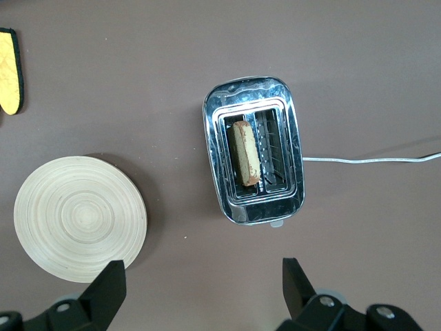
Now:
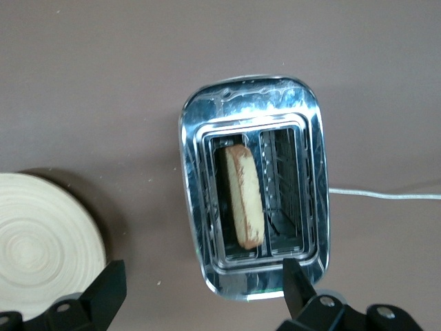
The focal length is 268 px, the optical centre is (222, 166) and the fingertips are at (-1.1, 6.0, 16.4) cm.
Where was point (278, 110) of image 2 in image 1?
[265, 98]
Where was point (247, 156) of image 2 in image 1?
[247, 125]
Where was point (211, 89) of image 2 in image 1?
[223, 87]
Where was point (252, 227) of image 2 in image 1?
[252, 167]
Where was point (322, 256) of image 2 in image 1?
[299, 192]
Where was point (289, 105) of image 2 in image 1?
[271, 94]
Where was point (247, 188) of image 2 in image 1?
[248, 143]
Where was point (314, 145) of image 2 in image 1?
[289, 118]
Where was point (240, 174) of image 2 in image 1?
[243, 135]
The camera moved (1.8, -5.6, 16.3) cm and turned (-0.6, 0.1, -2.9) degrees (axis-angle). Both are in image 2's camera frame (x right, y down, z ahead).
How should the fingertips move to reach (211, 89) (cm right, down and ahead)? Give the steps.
Match in image 1: (223, 87)
Lens distortion: small, but the point shifts too little to triangulate reliably
Depth by eye ≈ 27.3 cm
Right of the camera = (x − centre x) × depth / focal length = (211 − 222) × 27.3 / 268 = -1.1 cm
Down from the camera = (y − centre y) × depth / focal length = (89 − 166) × 27.3 / 268 = -7.8 cm
Offset = (right, down, depth) − fingertips = (-1.1, -7.8, 27.3) − (-1.1, 6.0, 16.4) = (0.0, -13.8, 10.9) cm
Between the fingers? no
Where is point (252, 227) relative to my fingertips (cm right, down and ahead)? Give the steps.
Match in image 1: (252, 167)
Lens distortion: small
With the camera's turn undone = (252, 167) rotated by (0.6, -0.1, 2.9) degrees = (252, 166)
Parallax in y = 166 − 227 = -61 px
Pixels from centre = 166 − 166 = 0 px
Depth = (focal length × move down − pixels from centre × move ahead) / parallax = (268 × (-5.6) − 0 × 16.3) / (-61) = (-1500.8 − 0) / (-61) = -1500.8 / (-61) = 24.6 cm
Right of the camera = (x − centre x) × depth / focal length = (252 − 222) × 24.6 / 268 = 2.8 cm
Down from the camera = (y − centre y) × depth / focal length = (227 − 166) × 24.6 / 268 = 5.6 cm
Offset = (right, down, depth) − fingertips = (2.8, 5.6, 24.6) − (-1.1, 6.0, 16.4) = (3.9, -0.4, 8.2) cm
Between the fingers? no
